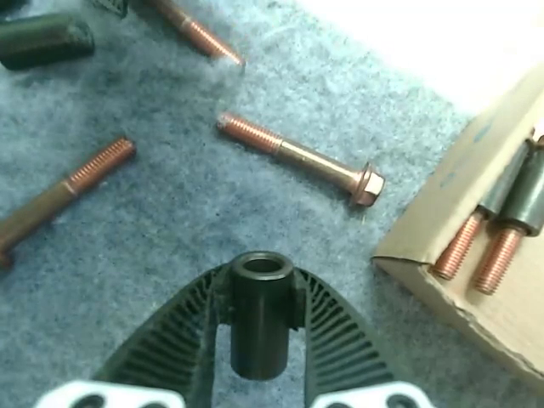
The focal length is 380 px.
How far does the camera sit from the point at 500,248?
0.532 feet

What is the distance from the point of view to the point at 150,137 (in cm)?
16.4

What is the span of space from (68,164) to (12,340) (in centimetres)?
7.3

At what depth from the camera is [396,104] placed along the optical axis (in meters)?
0.176

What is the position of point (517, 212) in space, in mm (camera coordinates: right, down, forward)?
(97, 3, 159)

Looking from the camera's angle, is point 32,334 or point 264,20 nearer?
point 32,334

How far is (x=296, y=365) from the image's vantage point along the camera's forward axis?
0.519ft

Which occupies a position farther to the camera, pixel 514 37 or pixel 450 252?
pixel 514 37

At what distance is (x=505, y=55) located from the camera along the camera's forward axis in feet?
0.604

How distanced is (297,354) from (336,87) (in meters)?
0.117

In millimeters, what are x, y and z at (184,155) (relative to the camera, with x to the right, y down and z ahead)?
(-42, -21, 164)

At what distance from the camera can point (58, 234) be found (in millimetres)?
156

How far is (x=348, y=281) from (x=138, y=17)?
0.483 feet

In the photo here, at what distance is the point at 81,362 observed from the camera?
0.151 metres

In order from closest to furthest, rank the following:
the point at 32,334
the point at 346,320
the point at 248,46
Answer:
the point at 346,320 → the point at 32,334 → the point at 248,46

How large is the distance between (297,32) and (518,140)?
104 millimetres

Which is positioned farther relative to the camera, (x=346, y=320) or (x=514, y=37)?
(x=514, y=37)

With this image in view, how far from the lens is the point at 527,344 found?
167 mm

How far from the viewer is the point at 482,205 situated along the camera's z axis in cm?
15.6

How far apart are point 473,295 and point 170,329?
0.133 metres

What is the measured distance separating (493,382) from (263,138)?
14.5 centimetres

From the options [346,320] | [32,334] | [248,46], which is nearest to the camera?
[346,320]

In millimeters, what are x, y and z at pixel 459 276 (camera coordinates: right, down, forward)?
(77, 32, 168)
